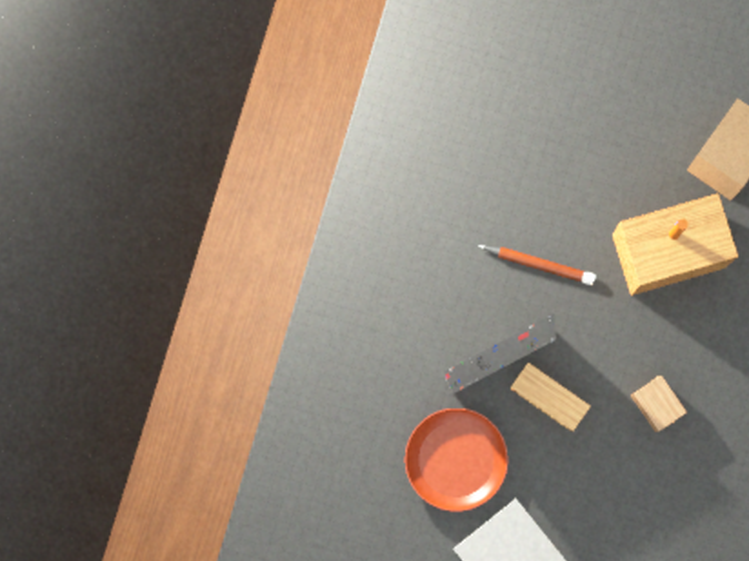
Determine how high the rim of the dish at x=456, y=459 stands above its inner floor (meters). 0.012 m
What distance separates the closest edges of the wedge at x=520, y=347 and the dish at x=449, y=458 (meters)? 0.017 m
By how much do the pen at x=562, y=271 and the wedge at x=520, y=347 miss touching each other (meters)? 0.048 m
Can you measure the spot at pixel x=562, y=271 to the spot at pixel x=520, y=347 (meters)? 0.088 m
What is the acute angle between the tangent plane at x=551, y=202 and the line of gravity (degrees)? 90°
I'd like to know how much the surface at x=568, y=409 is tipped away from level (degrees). 1°
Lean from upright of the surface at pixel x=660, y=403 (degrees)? 90°
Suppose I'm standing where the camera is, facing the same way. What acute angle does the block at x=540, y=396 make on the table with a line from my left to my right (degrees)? 36°
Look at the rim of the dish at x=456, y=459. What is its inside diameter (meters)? 0.094 m
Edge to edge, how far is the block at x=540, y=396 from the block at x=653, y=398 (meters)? 0.041 m
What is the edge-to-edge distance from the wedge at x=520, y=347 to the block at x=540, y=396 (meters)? 0.008 m
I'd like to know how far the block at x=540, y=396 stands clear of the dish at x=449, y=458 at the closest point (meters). 0.037 m
